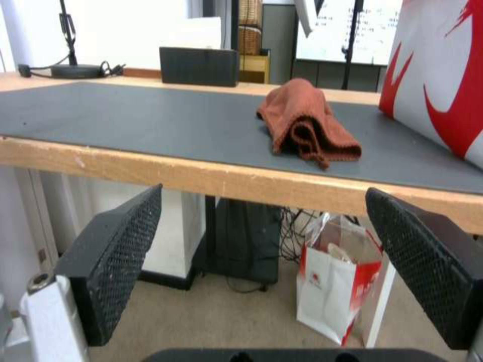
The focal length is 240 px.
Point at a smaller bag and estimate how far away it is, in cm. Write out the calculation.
Location: (346, 275)
Edges: (301, 260), (368, 293)
Size in pixels = √((368 − 301)² + (293 − 260)²) = 75 px
Physical size ≈ 28.1 cm
Distance from the camera = focal length × physical size / size in pixels = 240 × 28.1 / 75 = 89.9 cm
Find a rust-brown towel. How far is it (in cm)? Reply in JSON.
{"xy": [296, 112], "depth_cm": 24.3}
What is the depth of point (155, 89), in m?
0.626
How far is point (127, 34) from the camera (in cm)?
92.3
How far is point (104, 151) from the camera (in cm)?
26.0
